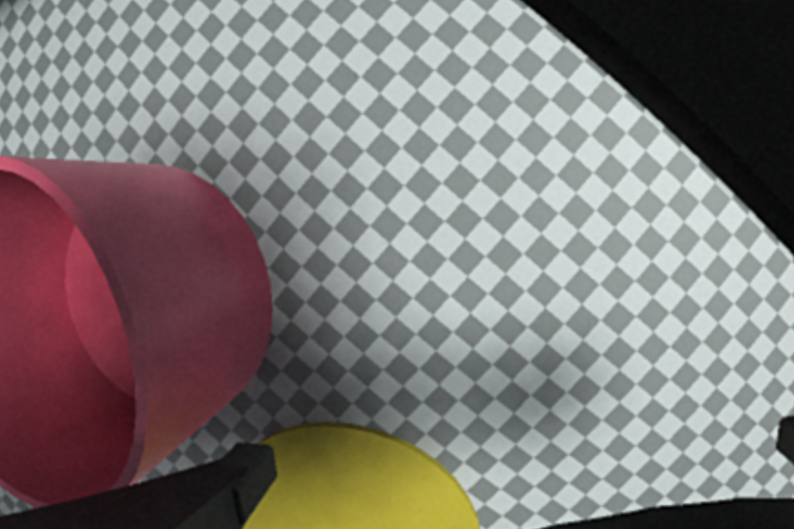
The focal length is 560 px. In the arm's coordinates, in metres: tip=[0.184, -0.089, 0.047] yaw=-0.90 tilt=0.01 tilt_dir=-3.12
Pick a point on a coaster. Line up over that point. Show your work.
Coaster: at (349, 511)
Going straight down, the gripper lands at: (513, 351)
Offset right in the image ≈ -0.058 m
Offset up in the image ≈ -0.060 m
Image right, in the arm's axes = (cos(yaw), sin(yaw)) = (cos(-0.90), sin(-0.90)) = (0.622, -0.783)
Image up, in the arm's axes = (-sin(yaw), cos(yaw)) = (0.783, 0.622)
Move = offset right * image right + offset up * image up = -0.058 * (0.622, -0.783) + (-0.060) * (0.783, 0.622) = (-0.083, 0.008) m
New position = tip + move = (0.184, -0.089) + (-0.083, 0.008) = (0.101, -0.081) m
Length of the move = sqrt((-0.083)^2 + 0.008^2) = 0.083 m
Lined up already (within 0.02 m)? 0.083 >= 0.02, so no
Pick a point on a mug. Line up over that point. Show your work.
Mug: at (57, 321)
Going straight down, the gripper lands at: (513, 351)
Offset right in the image ≈ -0.166 m
Offset up in the image ≈ 0.008 m
Image right, in the arm's axes = (cos(yaw), sin(yaw)) = (cos(-0.90), sin(-0.90)) = (0.622, -0.783)
Image up, in the arm's axes = (-sin(yaw), cos(yaw)) = (0.783, 0.622)
Move = offset right * image right + offset up * image up = -0.166 * (0.622, -0.783) + 0.008 * (0.783, 0.622) = (-0.097, 0.135) m
New position = tip + move = (0.184, -0.089) + (-0.097, 0.135) = (0.087, 0.046) m
Length of the move = sqrt((-0.097)^2 + 0.135^2) = 0.166 m
Lined up already (within 0.02 m)? 0.166 >= 0.02, so no
